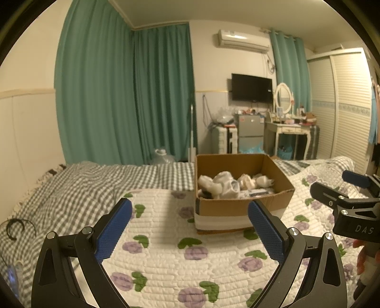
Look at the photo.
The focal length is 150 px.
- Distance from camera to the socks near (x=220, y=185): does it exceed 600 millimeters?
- No.
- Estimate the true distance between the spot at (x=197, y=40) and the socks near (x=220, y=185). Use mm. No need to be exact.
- Around 2393 millimeters.
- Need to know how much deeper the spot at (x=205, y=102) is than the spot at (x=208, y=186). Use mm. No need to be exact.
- Around 1701 millimeters.
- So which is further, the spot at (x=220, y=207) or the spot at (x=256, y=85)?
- The spot at (x=256, y=85).
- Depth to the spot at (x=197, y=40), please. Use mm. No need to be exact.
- Around 1738 millimeters.
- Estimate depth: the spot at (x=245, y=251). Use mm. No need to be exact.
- Around 222 millimeters.
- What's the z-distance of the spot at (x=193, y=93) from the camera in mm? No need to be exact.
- Around 2008 millimeters.
